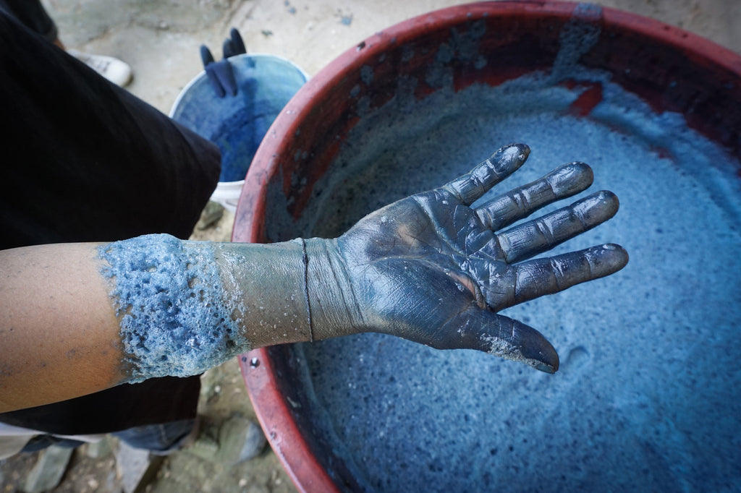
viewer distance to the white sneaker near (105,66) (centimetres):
105.4
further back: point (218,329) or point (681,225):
point (681,225)
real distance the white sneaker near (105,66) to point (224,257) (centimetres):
90.1
